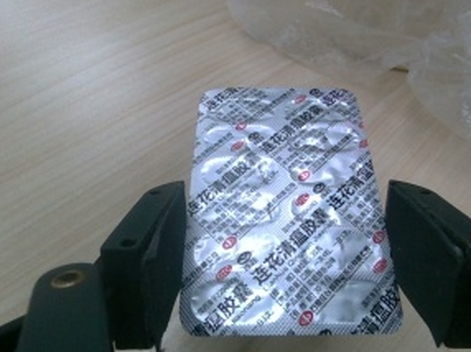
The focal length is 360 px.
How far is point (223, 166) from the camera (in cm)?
10.5
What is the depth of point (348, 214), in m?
0.095
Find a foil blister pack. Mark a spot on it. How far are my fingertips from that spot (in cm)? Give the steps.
Where the fingertips would meet: pixel (282, 208), depth ~ 11.4 cm
Foil blister pack: pixel (289, 273), depth ~ 8.8 cm
Forward = object depth - fingertip depth = 8.8 - 11.4 = -2.6 cm
Right of the fingertips ~ -0.1 cm
Down from the fingertips ~ 1.5 cm
Distance = sqrt(forward**2 + right**2 + down**2) = sqrt((-2.6)**2 + (-0.1)**2 + 1.5**2) = 3.0 cm
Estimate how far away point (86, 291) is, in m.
0.061
